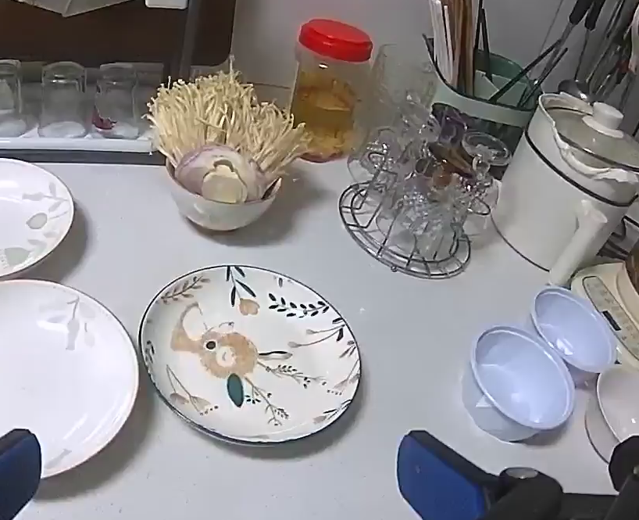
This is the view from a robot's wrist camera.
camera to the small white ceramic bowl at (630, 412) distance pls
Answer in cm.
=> 57.1 cm or so.
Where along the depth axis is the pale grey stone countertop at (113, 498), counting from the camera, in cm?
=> Roughly 36.6 cm.
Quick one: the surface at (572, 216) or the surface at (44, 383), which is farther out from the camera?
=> The surface at (572, 216), I'd say.
